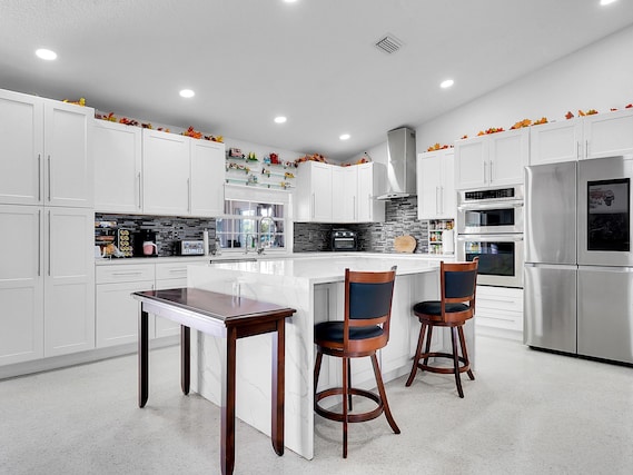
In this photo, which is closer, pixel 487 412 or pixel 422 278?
pixel 487 412

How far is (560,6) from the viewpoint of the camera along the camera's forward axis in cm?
371

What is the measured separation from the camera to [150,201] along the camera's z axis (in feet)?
14.6

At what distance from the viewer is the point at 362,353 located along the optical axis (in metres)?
2.20

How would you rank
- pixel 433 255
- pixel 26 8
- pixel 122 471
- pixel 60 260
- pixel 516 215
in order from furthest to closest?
pixel 433 255, pixel 516 215, pixel 60 260, pixel 26 8, pixel 122 471

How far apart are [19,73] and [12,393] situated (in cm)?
270

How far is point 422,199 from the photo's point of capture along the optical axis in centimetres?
577

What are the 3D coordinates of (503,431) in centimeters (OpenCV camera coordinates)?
(113, 117, 237)

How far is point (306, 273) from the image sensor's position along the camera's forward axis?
2.39 m

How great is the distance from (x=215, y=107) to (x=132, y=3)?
5.85 ft

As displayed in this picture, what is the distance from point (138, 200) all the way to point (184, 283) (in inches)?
40.7

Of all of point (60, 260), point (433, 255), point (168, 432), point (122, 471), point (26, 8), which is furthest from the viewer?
point (433, 255)

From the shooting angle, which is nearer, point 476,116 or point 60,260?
point 60,260

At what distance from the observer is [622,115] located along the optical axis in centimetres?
377

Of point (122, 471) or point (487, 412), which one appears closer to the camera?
point (122, 471)

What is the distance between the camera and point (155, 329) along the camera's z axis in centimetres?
421

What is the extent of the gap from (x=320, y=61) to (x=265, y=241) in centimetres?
279

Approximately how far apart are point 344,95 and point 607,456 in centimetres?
422

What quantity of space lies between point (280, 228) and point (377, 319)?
4.16 m

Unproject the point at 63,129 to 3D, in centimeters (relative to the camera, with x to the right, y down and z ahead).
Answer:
(-235, -100, 368)

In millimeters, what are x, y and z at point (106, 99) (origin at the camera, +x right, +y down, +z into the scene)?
(-2212, -1452, 4163)

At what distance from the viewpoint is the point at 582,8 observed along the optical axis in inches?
150

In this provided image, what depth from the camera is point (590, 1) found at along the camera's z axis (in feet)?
12.2
